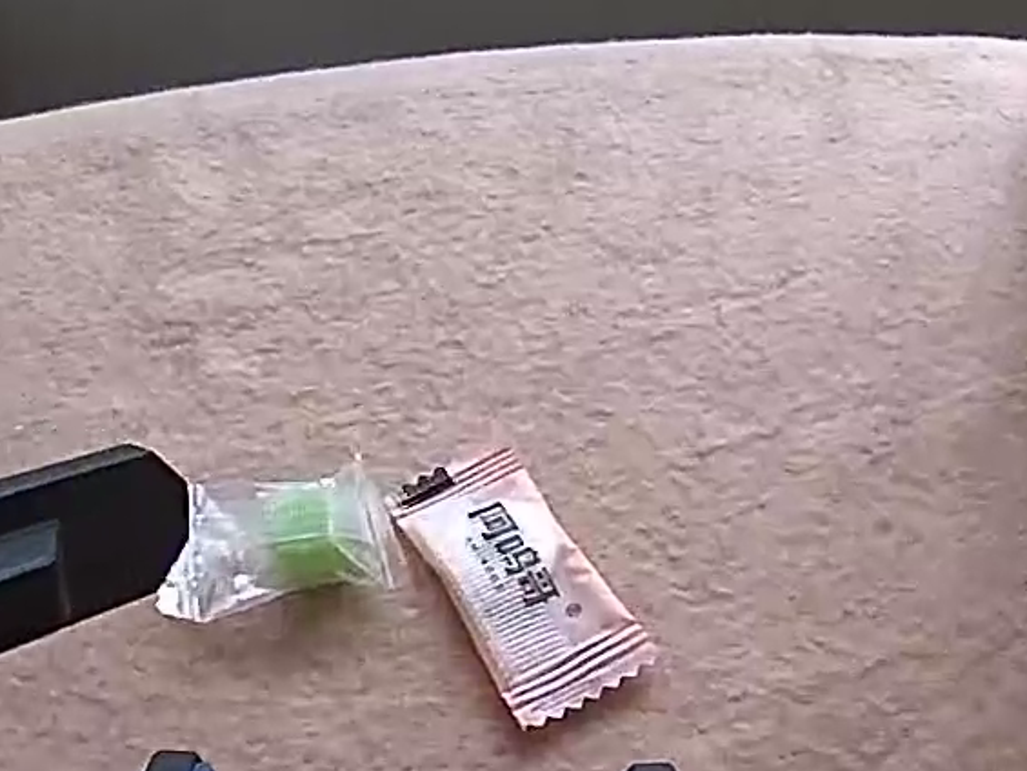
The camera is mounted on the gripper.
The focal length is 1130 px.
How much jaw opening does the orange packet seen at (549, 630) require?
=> approx. 2.0 cm
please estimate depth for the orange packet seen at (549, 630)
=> approx. 15.9 cm
